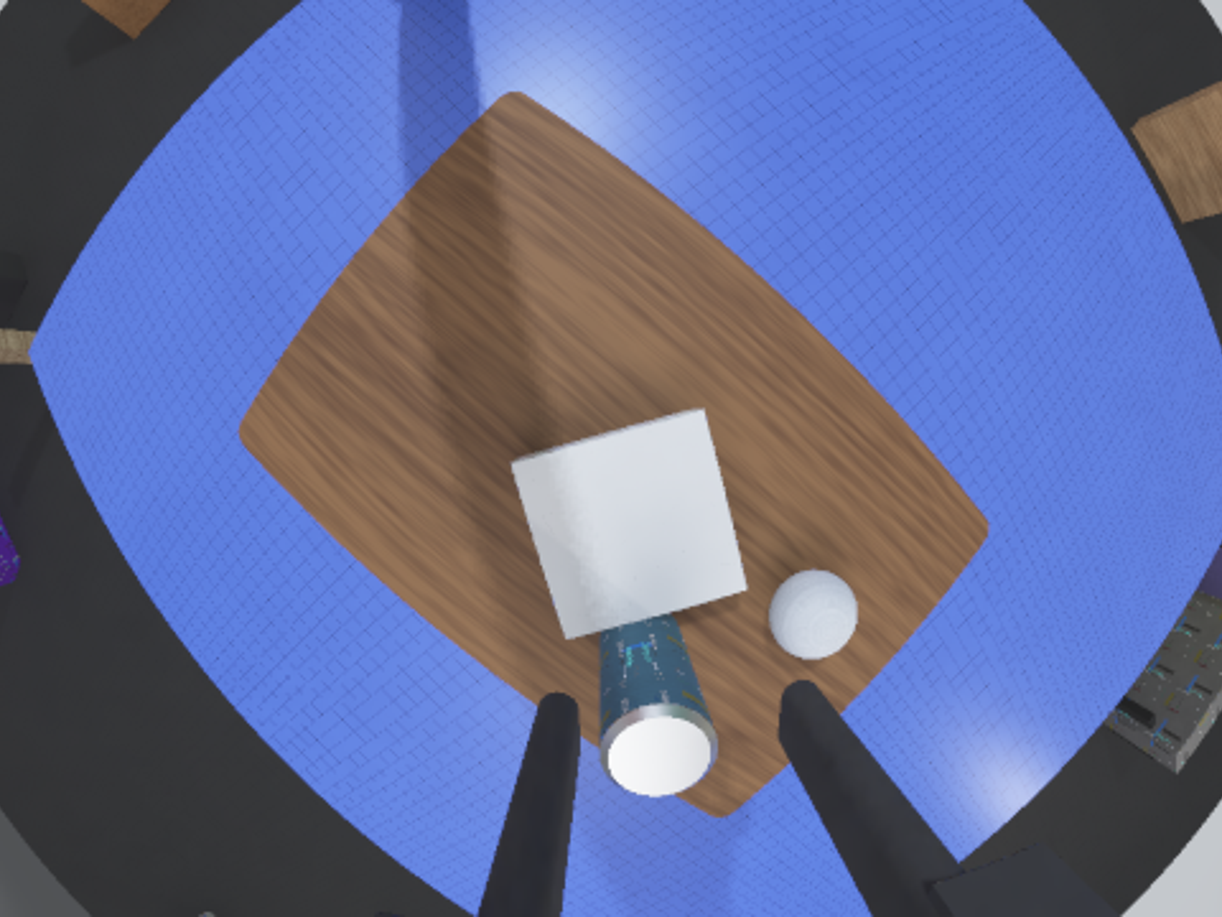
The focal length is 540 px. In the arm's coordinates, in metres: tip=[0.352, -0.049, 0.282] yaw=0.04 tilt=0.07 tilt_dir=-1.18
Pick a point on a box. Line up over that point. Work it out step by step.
Box: pixel (632, 523)
Spot straight below the gripper: (635, 539)
Offset right in the picture ≈ -0.002 m
Offset up in the picture ≈ 0.009 m
Picture right, in the arm's axes = (cos(yaw), sin(yaw)) = (cos(0.04), sin(0.04)) = (0.999, 0.040)
Picture up, in the arm's axes = (-sin(yaw), cos(yaw)) = (-0.040, 0.999)
Move = offset right × picture right + offset up × picture up = -0.002 × (0.999, 0.040) + 0.009 × (-0.040, 0.999) = (-0.002, 0.009) m
Goal = tip + move = (0.352, -0.049) + (-0.002, 0.009) = (0.350, -0.040) m
Length of the move = √((-0.002)² + 0.009²) = 0.009 m
Lined up to begin with (within 0.02 m)? 0.009 < 0.02, so yes
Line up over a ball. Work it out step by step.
Ball: pixel (813, 615)
Spot straight below the gripper: (635, 539)
Offset right in the picture ≈ 0.102 m
Offset up in the picture ≈ -0.047 m
Picture right, in the arm's axes = (cos(yaw), sin(yaw)) = (cos(0.04), sin(0.04)) = (0.999, 0.040)
Picture up, in the arm's axes = (-sin(yaw), cos(yaw)) = (-0.040, 0.999)
Move = offset right × picture right + offset up × picture up = 0.102 × (0.999, 0.040) + (-0.047) × (-0.040, 0.999) = (0.104, -0.043) m
Goal = tip + move = (0.352, -0.049) + (0.104, -0.043) = (0.456, -0.092) m
Length of the move = √(0.104² + (-0.043)²) = 0.113 m
Lined up to begin with (within 0.02 m)? 0.113 ≥ 0.02, so no
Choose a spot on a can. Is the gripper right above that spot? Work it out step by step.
Can: pixel (653, 709)
Spot straight below the gripper: (635, 539)
Offset right in the picture ≈ 0.001 m
Offset up in the picture ≈ -0.051 m
Picture right, in the arm's axes = (cos(yaw), sin(yaw)) = (cos(0.04), sin(0.04)) = (0.999, 0.040)
Picture up, in the arm's axes = (-sin(yaw), cos(yaw)) = (-0.040, 0.999)
Move = offset right × picture right + offset up × picture up = 0.001 × (0.999, 0.040) + (-0.051) × (-0.040, 0.999) = (0.003, -0.051) m
Goal = tip + move = (0.352, -0.049) + (0.003, -0.051) = (0.355, -0.100) m
Length of the move = √(0.003² + (-0.051)²) = 0.051 m
Lined up (within 0.02 m)? 0.051 ≥ 0.02, so no
